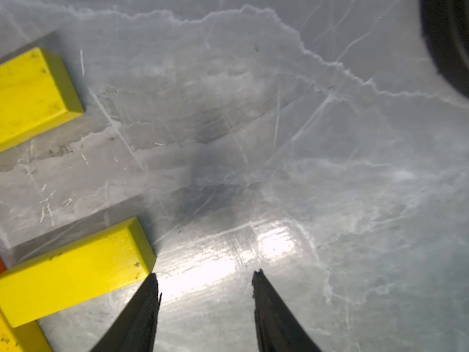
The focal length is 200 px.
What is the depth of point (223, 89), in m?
0.10
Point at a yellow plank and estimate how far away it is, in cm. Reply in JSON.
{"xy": [108, 260], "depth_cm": 10.7}
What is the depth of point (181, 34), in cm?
10.1
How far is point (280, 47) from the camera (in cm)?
10.1
